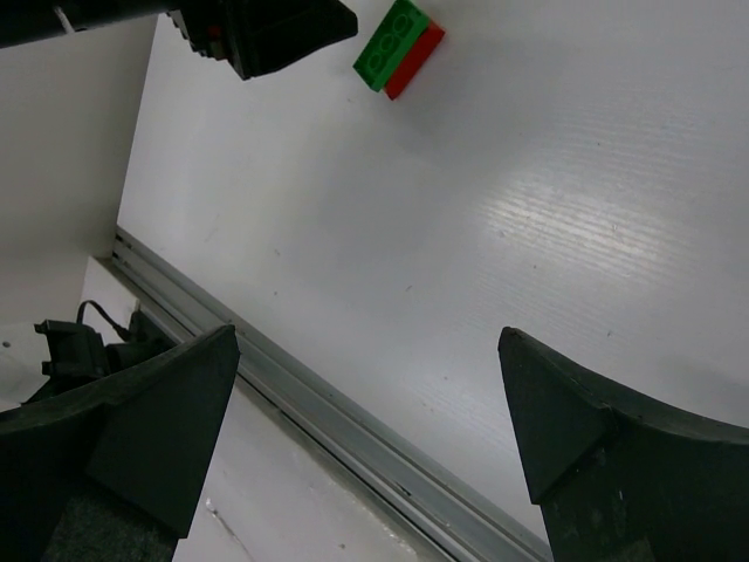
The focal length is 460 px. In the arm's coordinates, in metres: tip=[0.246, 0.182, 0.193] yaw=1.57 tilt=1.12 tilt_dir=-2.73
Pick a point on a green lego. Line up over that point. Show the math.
Green lego: at (404, 24)
Where the gripper would land: (556, 331)
Offset right in the picture ≈ -0.089 m
Offset up in the picture ≈ 0.223 m
Picture right, in the arm's axes = (cos(yaw), sin(yaw)) = (cos(1.57), sin(1.57)) = (0.001, 1.000)
Picture up, in the arm's axes = (-sin(yaw), cos(yaw)) = (-1.000, 0.001)
Move = offset right × picture right + offset up × picture up = -0.089 × (0.001, 1.000) + 0.223 × (-1.000, 0.001) = (-0.223, -0.089) m
Goal = tip + move = (0.246, 0.182) + (-0.223, -0.089) = (0.023, 0.093) m
Distance to move = √((-0.223)² + (-0.089)²) = 0.240 m
Lined up already (within 0.02 m)? 0.240 ≥ 0.02, so no
